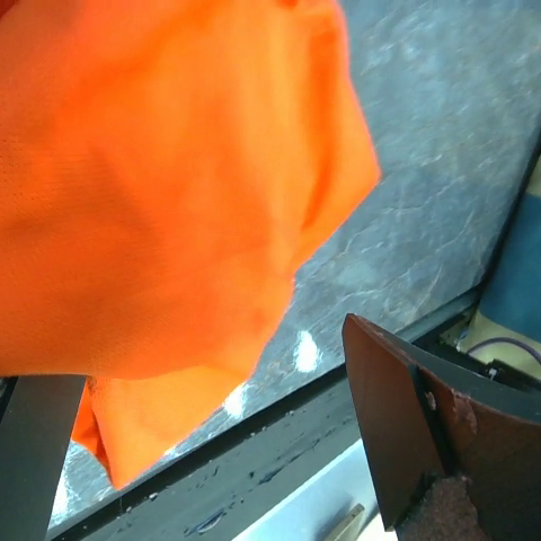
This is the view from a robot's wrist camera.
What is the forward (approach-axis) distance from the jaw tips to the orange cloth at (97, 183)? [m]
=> 0.028
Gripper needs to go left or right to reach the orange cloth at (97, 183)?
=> left
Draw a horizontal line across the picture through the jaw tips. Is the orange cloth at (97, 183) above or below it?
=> above
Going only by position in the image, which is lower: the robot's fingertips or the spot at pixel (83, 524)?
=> the spot at pixel (83, 524)
